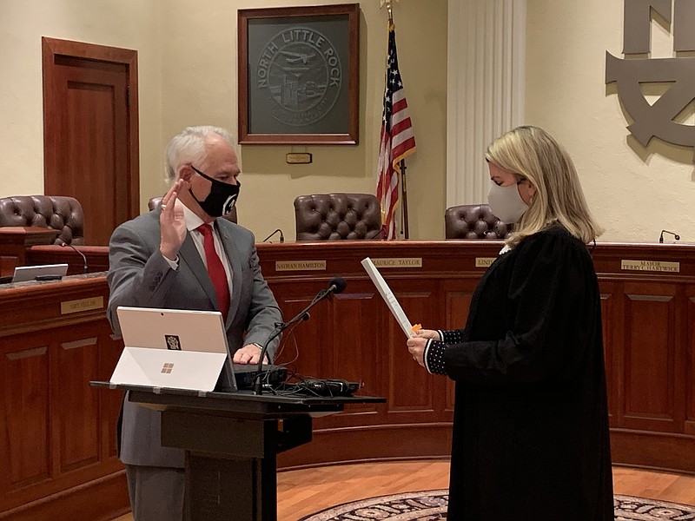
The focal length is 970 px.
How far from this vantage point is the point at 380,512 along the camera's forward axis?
434 cm

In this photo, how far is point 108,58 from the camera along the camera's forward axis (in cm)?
810

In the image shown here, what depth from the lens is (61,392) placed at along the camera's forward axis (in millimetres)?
3828

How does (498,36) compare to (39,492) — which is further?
(498,36)

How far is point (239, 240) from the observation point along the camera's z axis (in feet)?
8.88

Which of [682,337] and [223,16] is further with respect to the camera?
[223,16]

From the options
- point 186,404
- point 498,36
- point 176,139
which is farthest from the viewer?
point 498,36

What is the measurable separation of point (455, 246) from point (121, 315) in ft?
10.5

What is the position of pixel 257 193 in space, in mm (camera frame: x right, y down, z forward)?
(-789, -591, 8539)

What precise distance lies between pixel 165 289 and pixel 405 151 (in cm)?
555

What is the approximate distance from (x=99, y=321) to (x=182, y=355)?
210 cm

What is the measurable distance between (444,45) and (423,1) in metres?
0.40

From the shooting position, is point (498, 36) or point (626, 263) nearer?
point (626, 263)

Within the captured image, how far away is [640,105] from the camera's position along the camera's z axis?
7.07 m

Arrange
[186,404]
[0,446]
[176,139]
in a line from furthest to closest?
[0,446] > [176,139] > [186,404]

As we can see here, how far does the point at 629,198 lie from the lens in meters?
7.23

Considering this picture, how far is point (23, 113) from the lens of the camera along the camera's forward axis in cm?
735

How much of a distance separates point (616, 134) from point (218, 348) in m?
5.79

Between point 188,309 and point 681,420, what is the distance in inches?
130

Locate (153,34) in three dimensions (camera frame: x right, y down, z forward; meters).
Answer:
(-1.74, -2.03, 8.73)

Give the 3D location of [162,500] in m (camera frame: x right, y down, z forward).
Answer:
(-0.46, 0.60, 2.43)

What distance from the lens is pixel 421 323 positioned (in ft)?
16.9

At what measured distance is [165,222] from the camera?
227 cm
